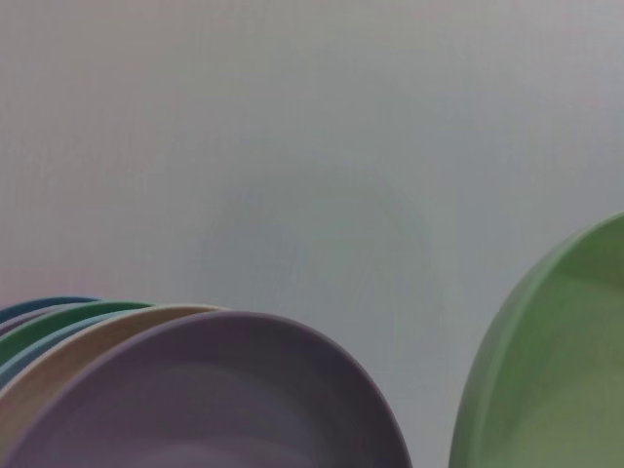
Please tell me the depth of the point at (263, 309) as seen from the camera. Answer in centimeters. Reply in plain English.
Looks like 45.1cm.
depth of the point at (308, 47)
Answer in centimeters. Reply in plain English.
Somewhere near 48.1cm.
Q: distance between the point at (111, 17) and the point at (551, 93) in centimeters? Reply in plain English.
About 39.1cm.
